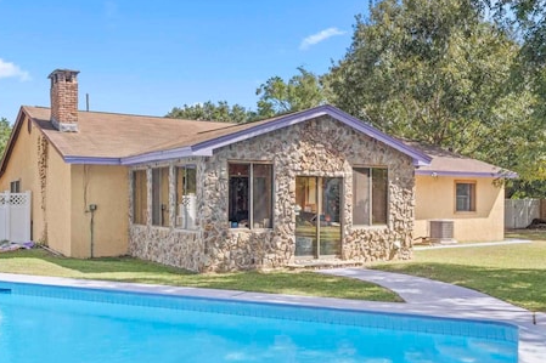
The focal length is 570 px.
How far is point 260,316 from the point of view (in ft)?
30.1

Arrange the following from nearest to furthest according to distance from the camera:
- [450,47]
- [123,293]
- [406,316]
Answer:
[406,316]
[123,293]
[450,47]

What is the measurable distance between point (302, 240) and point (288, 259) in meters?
0.59

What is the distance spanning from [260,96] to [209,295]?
117 feet

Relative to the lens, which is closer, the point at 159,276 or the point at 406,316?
the point at 406,316

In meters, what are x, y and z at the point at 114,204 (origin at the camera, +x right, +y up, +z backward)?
(-4.50, -0.66, -16.22)

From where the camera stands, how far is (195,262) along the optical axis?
513 inches

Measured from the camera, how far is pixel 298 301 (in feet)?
30.4

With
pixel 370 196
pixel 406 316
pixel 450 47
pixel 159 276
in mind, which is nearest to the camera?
pixel 406 316

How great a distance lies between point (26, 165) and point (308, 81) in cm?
2630

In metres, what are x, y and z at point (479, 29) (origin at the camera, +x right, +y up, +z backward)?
(8.85, 6.50, -25.21)

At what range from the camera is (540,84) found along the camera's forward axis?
41.4ft

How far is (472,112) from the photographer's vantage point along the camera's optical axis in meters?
25.9

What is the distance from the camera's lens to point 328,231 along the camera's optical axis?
14.2 m

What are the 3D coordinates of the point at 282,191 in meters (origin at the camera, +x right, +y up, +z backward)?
(0.22, -0.23, -13.41)

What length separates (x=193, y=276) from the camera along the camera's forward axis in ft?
40.5

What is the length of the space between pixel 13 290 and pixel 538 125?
11.5 m

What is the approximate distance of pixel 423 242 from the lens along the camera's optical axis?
20.5 metres

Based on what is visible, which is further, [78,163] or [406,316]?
[78,163]

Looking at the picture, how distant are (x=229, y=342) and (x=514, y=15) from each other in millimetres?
9984

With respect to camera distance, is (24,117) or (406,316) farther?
(24,117)

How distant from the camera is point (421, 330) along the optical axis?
819cm

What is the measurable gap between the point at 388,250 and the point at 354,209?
5.28ft
